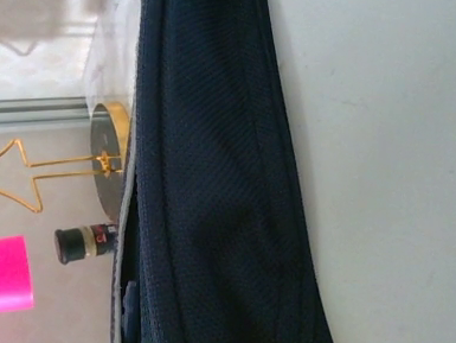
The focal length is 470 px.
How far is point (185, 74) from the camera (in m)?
0.09
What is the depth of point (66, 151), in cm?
79.2
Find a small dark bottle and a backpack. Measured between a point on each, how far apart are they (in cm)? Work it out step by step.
Small dark bottle: at (83, 242), depth ≈ 52.5 cm
Backpack: at (213, 190), depth ≈ 8.9 cm
Offset across the image ≈ 11.3 cm
Depth offset = 52.5 - 8.9 = 43.6 cm
Straight-line distance = √(offset across the image² + depth offset²) = √(11.3² + 43.6²) = 45.0 cm
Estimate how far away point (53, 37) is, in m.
0.64
